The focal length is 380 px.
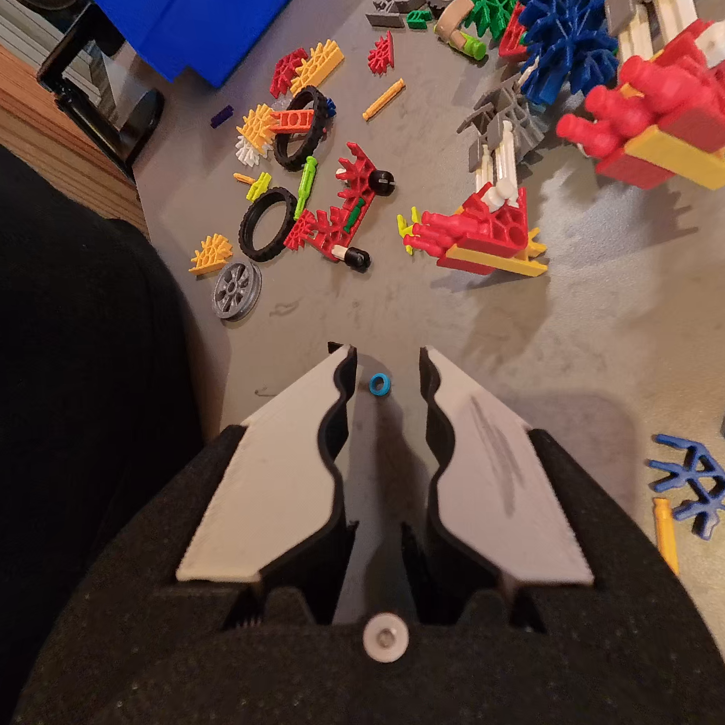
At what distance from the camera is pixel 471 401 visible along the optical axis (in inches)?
4.02

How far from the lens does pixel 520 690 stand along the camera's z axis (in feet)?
0.138

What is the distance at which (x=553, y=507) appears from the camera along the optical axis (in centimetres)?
7.0

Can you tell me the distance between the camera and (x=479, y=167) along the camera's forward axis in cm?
14.3

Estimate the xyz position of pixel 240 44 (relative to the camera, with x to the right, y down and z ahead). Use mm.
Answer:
(-86, -228, 307)

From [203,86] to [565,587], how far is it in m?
0.433

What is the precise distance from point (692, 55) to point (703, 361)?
0.240ft

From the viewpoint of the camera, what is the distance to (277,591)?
2.28 inches

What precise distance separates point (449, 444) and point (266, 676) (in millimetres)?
62

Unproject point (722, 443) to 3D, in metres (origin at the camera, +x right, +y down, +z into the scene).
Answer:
(0.096, 0.022, 0.094)

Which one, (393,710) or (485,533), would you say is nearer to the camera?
(393,710)

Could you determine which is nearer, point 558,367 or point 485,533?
point 485,533

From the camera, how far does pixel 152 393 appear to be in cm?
21.6

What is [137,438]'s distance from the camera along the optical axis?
0.197 meters

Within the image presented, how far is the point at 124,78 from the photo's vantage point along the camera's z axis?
1.611 ft

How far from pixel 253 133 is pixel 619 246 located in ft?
0.747

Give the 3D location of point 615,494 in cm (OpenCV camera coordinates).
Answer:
(7.5, 3.9, 10.5)

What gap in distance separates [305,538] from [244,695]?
0.025 meters

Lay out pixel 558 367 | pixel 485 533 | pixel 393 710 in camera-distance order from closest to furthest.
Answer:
pixel 393 710, pixel 485 533, pixel 558 367

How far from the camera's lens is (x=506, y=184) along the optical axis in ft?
0.380

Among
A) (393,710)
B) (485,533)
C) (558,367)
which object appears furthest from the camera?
(558,367)

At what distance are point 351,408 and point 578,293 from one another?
9.9 cm
